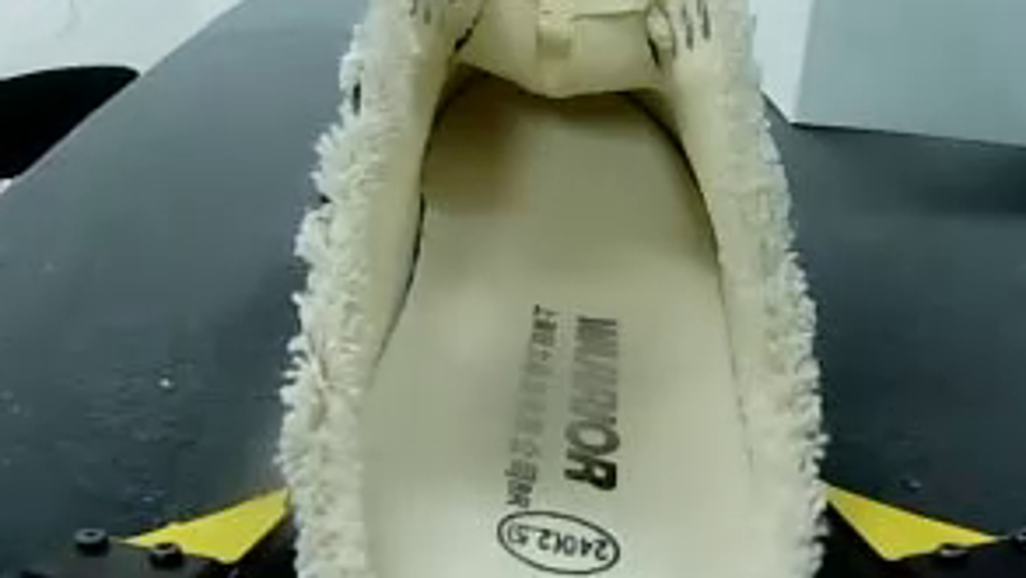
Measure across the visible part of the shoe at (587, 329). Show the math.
Physical size ~ 6.8 cm
Edge pixels: (302, 329), (810, 329)
Size in pixels = 810 - 302 = 508 px
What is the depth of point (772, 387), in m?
0.09
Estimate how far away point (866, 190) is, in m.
0.28
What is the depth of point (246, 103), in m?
0.33
